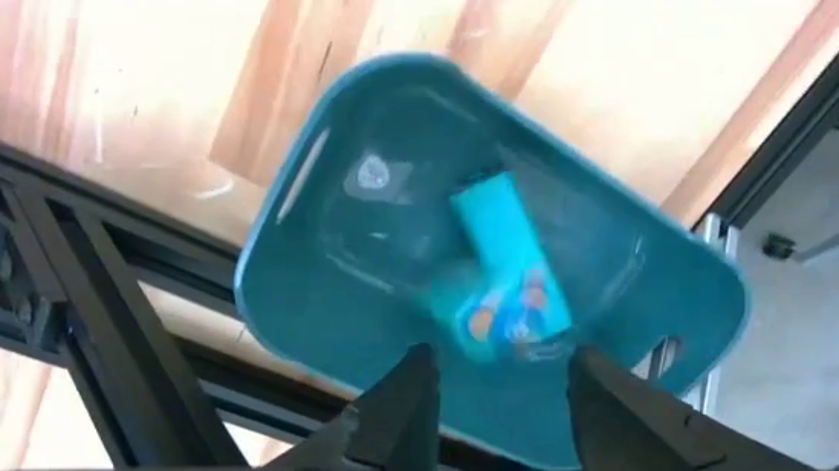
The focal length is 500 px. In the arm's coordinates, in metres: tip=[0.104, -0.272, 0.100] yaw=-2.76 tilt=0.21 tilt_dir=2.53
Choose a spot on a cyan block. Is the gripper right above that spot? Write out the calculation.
Cyan block: pixel (500, 251)
Where the gripper would land: (460, 212)
Offset right in the image ≈ 0.014 m
Offset up in the image ≈ -0.013 m
Image right, in the arm's axes = (cos(yaw), sin(yaw)) = (cos(-2.76), sin(-2.76)) = (-0.928, -0.372)
Image up, in the arm's axes = (-sin(yaw), cos(yaw)) = (0.372, -0.928)
Move = offset right · image right + offset up · image up = 0.014 · (-0.928, -0.372) + (-0.013) · (0.372, -0.928) = (-0.018, 0.007) m
Goal = tip + move = (0.104, -0.272) + (-0.018, 0.007) = (0.086, -0.265) m
Distance to move = √((-0.018)² + 0.007²) = 0.019 m
Lined up (within 0.02 m)? 0.019 < 0.02, so yes
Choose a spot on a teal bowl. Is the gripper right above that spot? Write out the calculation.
Teal bowl: pixel (349, 199)
Where the gripper would land: (460, 212)
Offset right in the image ≈ -0.042 m
Offset up in the image ≈ 0.003 m
Image right, in the arm's axes = (cos(yaw), sin(yaw)) = (cos(-2.76), sin(-2.76)) = (-0.928, -0.372)
Image up, in the arm's axes = (-sin(yaw), cos(yaw)) = (0.372, -0.928)
Move = offset right · image right + offset up · image up = -0.042 · (-0.928, -0.372) + 0.003 · (0.372, -0.928) = (0.040, 0.013) m
Goal = tip + move = (0.104, -0.272) + (0.040, 0.013) = (0.144, -0.259) m
Distance to move = √(0.040² + 0.013²) = 0.042 m
Lined up (within 0.02 m)? 0.042 ≥ 0.02, so no
